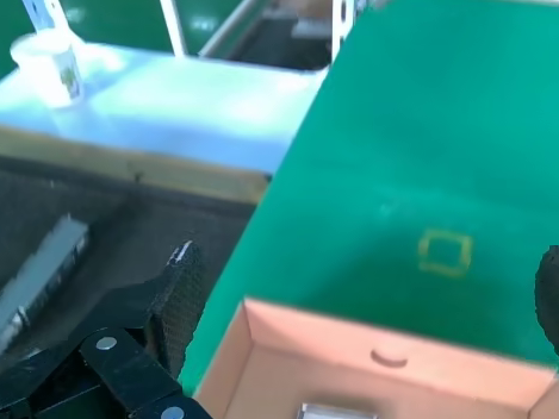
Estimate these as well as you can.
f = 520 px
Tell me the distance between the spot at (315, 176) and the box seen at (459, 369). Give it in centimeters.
About 20.9 cm.
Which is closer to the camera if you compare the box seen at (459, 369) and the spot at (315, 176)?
The box seen at (459, 369).
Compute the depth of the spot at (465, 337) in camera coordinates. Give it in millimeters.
About 326 mm.
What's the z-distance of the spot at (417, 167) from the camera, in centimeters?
About 44.4 cm.
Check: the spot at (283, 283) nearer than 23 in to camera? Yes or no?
Yes.
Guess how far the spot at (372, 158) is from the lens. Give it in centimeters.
About 45.7 cm.
